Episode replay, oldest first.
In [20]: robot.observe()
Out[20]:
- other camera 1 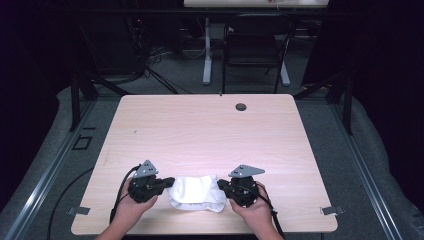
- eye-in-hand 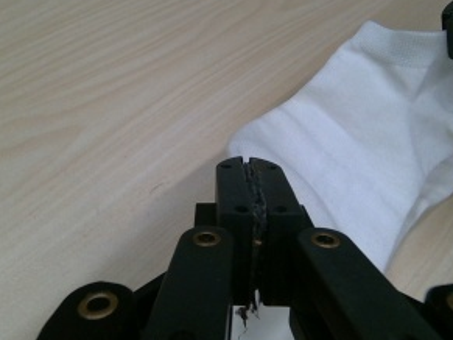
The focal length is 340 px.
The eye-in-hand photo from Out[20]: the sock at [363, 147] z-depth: 170 millimetres
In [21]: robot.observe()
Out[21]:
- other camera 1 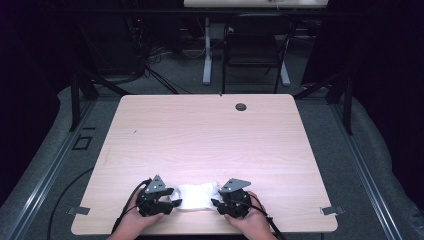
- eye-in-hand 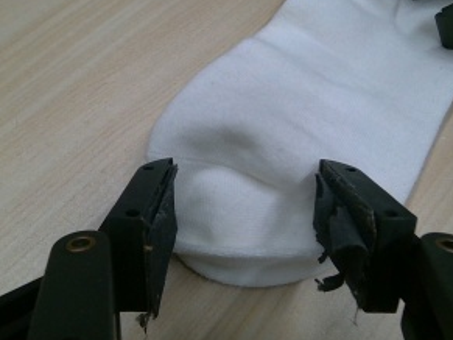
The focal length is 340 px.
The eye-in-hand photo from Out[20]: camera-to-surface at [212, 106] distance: 219 millimetres
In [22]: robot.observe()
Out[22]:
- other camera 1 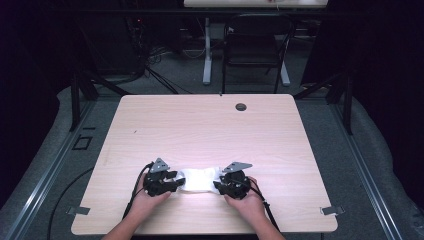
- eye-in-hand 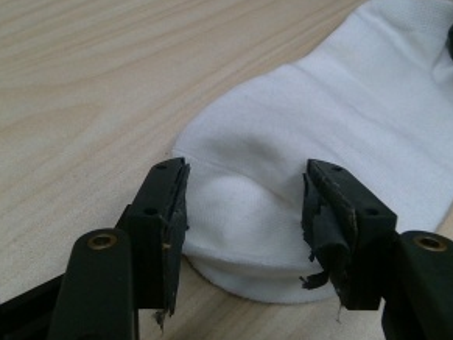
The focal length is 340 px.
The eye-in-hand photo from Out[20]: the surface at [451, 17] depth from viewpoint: 160 millimetres
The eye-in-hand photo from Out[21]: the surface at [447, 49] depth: 154 millimetres
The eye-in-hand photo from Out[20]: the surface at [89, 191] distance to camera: 175 millimetres
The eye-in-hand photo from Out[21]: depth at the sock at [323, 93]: 126 millimetres
